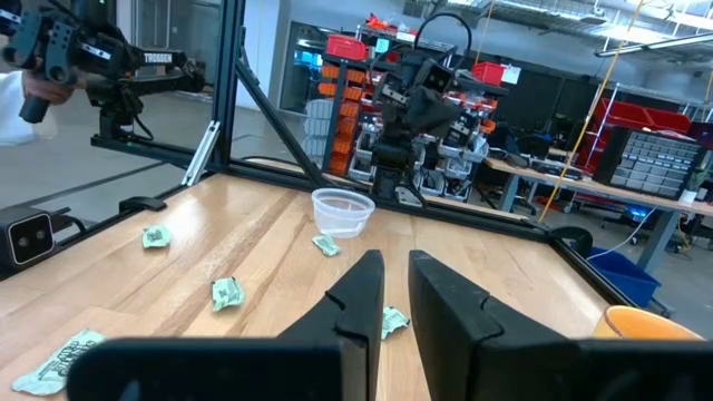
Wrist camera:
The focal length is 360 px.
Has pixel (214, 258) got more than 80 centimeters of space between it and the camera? Nope.
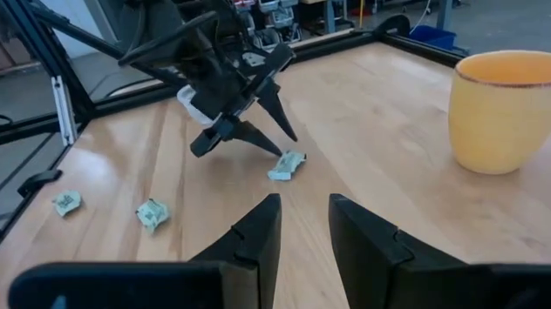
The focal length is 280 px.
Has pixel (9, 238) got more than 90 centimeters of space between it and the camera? Nope.
